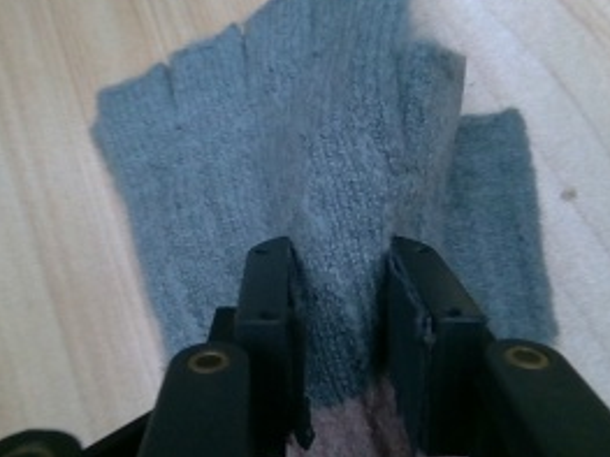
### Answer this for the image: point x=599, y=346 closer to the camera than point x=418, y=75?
no

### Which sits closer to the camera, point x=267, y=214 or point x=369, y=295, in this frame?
point x=369, y=295

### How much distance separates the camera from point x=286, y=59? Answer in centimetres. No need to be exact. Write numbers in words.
twelve centimetres

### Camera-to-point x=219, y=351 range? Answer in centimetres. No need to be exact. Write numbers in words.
seven centimetres

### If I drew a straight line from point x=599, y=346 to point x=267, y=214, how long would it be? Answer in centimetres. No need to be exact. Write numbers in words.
ten centimetres

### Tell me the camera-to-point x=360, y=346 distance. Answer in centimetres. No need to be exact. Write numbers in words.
nine centimetres

